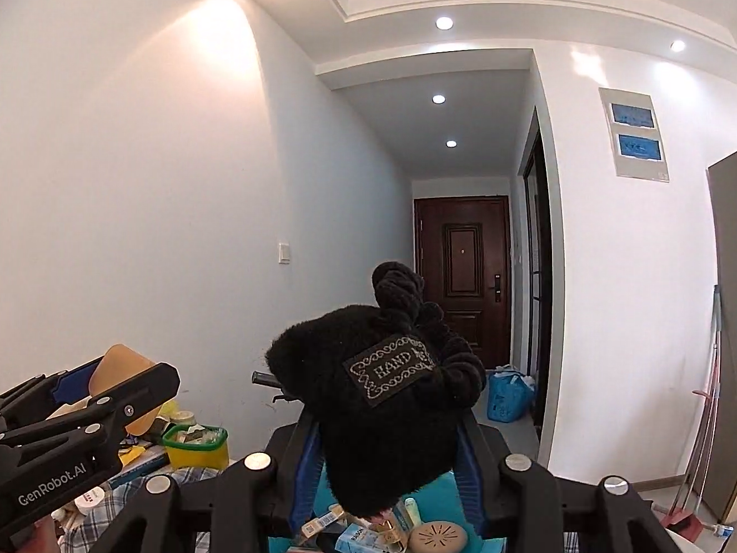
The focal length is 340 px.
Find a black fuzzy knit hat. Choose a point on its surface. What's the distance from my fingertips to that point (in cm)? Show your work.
Where the fingertips would meet: at (385, 403), depth ≈ 12.9 cm
Black fuzzy knit hat: at (385, 378), depth ≈ 9.5 cm
Forward = object depth - fingertip depth = 9.5 - 12.9 = -3.4 cm
Right of the fingertips ≈ 0.0 cm
Down from the fingertips ≈ -1.7 cm
Straight-line distance = √(forward² + right² + down²) = √((-3.4)² + 0.0² + (-1.7)²) = 3.8 cm
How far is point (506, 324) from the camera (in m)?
4.035
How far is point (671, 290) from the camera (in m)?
1.215
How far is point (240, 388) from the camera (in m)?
1.223
